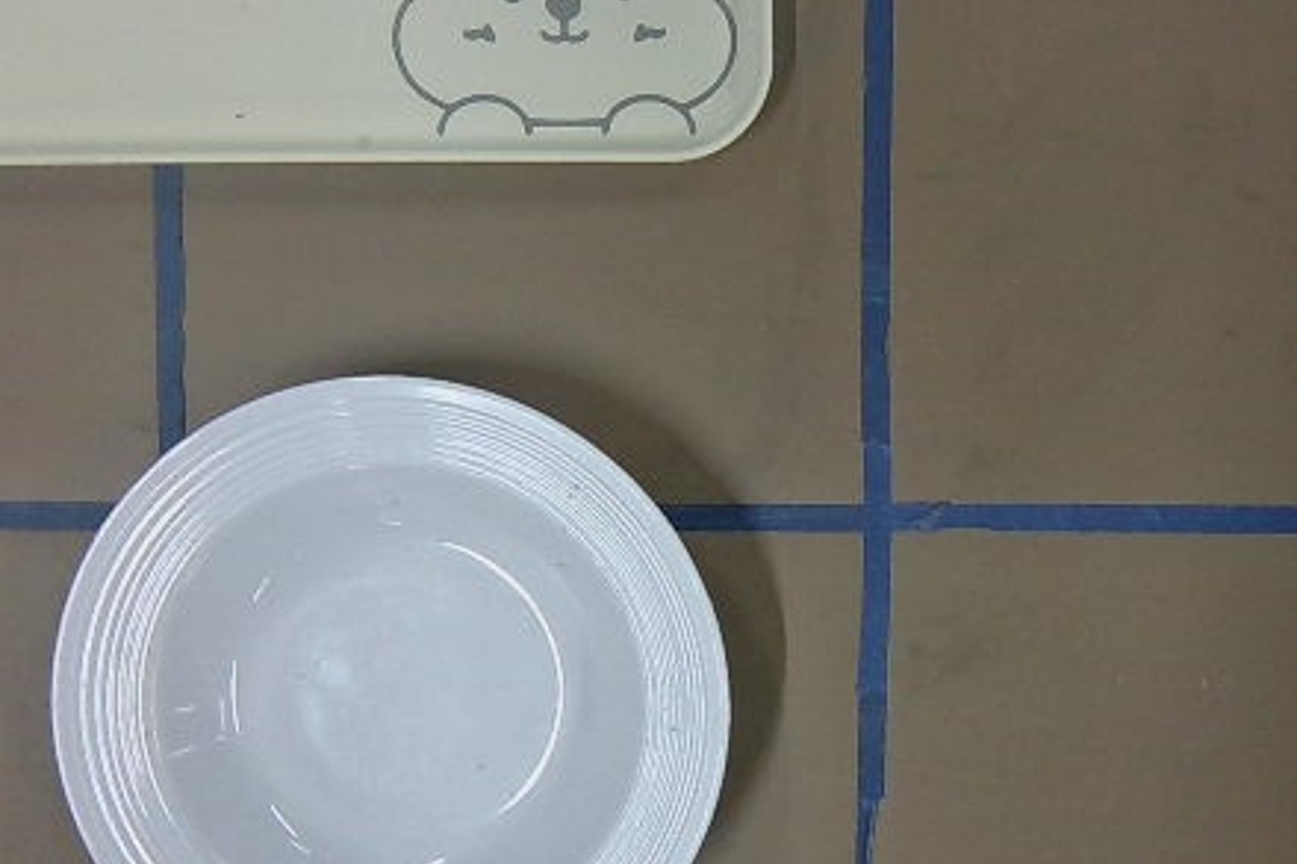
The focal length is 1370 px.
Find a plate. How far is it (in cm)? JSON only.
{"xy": [387, 691], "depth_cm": 48.1}
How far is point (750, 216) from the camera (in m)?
0.478
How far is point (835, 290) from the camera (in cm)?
48.1
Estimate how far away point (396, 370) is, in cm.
47.9
